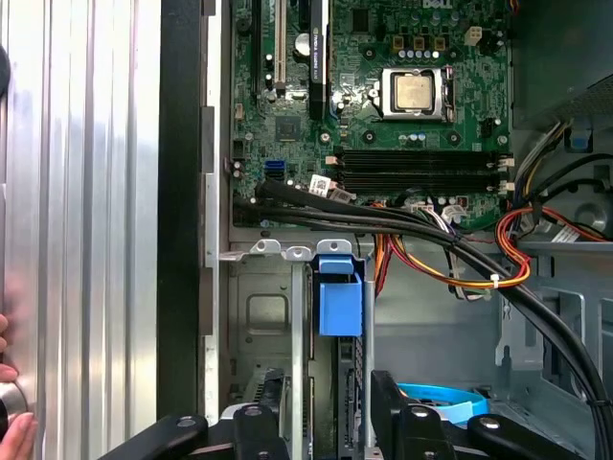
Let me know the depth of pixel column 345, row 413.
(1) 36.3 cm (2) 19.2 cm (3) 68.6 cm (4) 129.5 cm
2

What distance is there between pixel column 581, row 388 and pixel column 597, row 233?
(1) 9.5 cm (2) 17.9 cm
2

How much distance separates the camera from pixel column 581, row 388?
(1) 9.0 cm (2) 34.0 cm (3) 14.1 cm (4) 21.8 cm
4

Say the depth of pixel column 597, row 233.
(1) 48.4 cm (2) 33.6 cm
2

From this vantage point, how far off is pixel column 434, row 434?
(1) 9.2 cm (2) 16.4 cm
1

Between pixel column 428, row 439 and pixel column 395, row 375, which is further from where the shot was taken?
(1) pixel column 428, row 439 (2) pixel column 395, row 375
2

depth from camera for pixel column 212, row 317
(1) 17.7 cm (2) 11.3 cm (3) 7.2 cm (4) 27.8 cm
1

